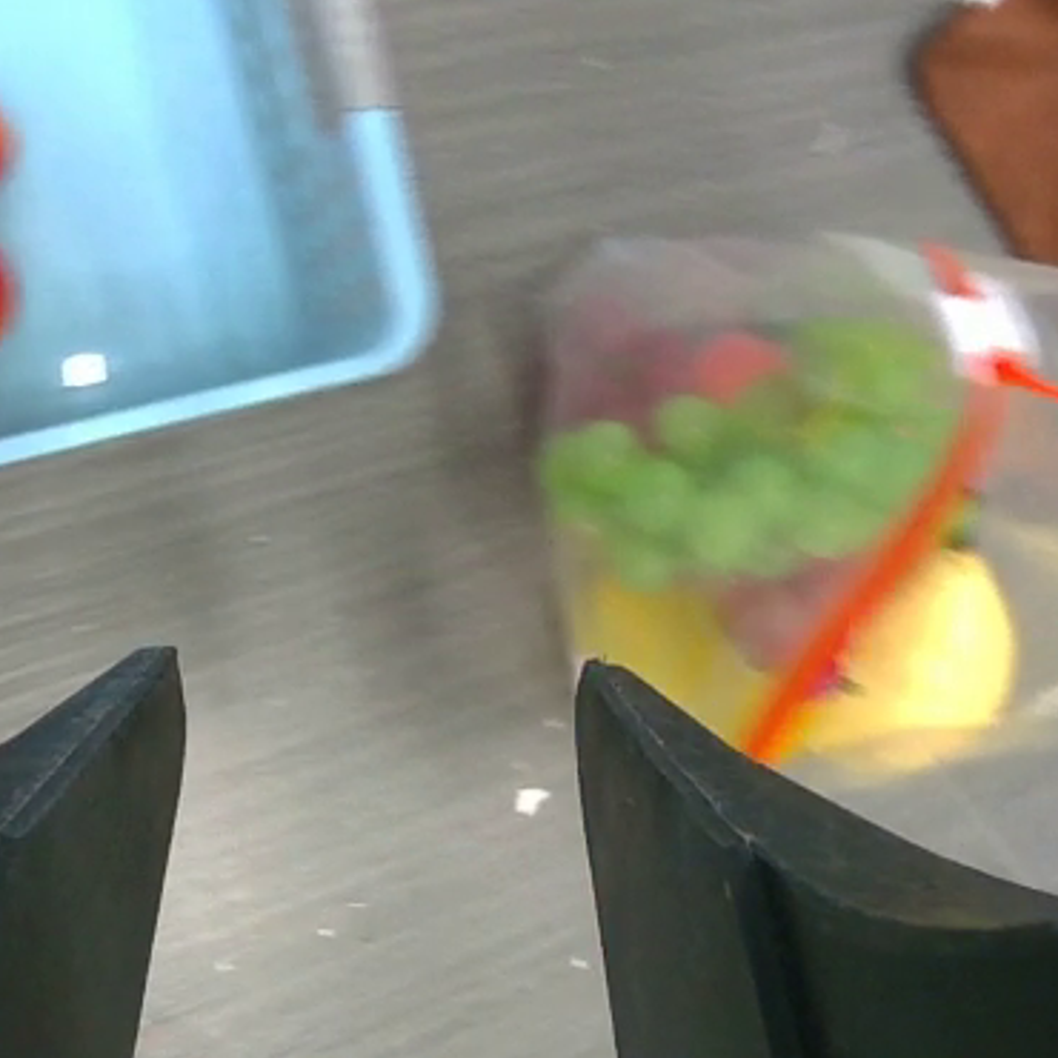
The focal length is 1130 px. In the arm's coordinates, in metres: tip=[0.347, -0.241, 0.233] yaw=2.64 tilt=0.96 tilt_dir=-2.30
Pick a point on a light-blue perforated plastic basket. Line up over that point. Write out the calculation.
Light-blue perforated plastic basket: pixel (204, 218)
Spot straight below the gripper: (166, 630)
Gap right in the picture: about 0.008 m
Gap up in the picture: about 0.129 m
Picture right, in the arm's axes = (cos(yaw), sin(yaw)) = (cos(2.64), sin(2.64)) = (-0.877, 0.481)
Picture up, in the arm's axes = (-sin(yaw), cos(yaw)) = (-0.481, -0.877)
Move = gap right * picture right + gap up * picture up = 0.008 * (-0.877, 0.481) + 0.129 * (-0.481, -0.877) = (-0.069, -0.109) m
New position = tip + move = (0.347, -0.241) + (-0.069, -0.109) = (0.278, -0.350) m
Distance to move = sqrt((-0.069)^2 + (-0.109)^2) = 0.129 m
Lined up to begin with (within 0.02 m)? 0.129 >= 0.02, so no
